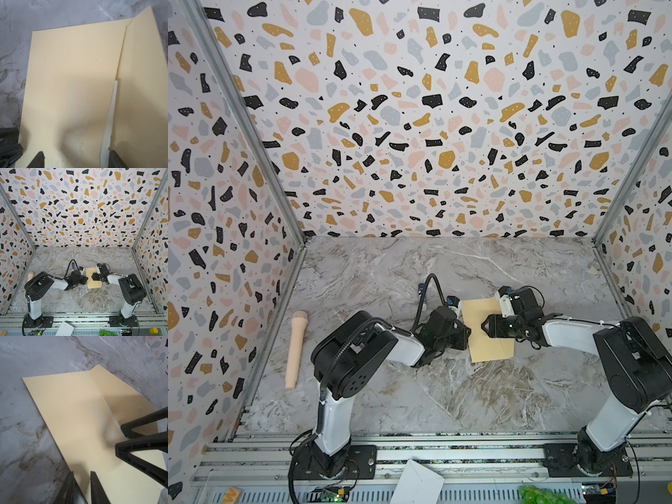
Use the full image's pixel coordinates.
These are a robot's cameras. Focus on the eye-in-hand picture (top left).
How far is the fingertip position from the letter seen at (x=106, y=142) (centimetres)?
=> About 2.8 centimetres.
